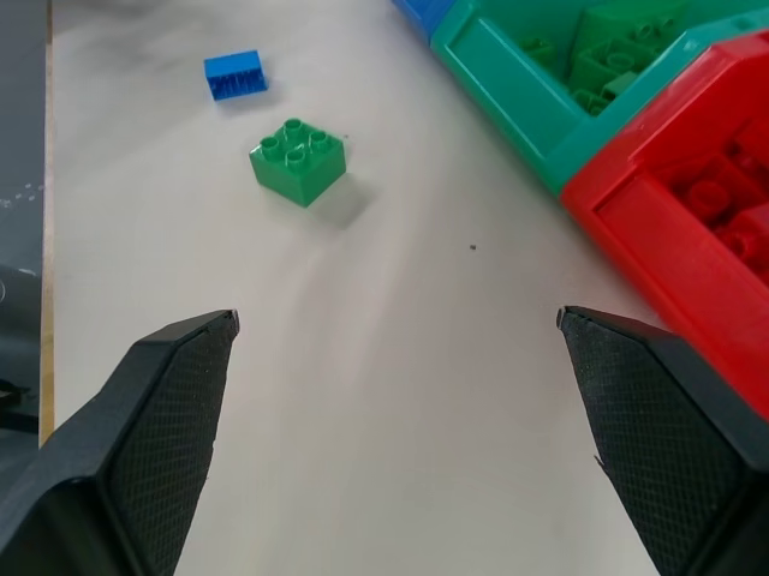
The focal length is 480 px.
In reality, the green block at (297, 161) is 39 millimetres wide.
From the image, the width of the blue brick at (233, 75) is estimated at 30 millimetres.
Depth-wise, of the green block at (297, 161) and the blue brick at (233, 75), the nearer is the green block.
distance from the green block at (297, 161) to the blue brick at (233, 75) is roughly 97 millimetres
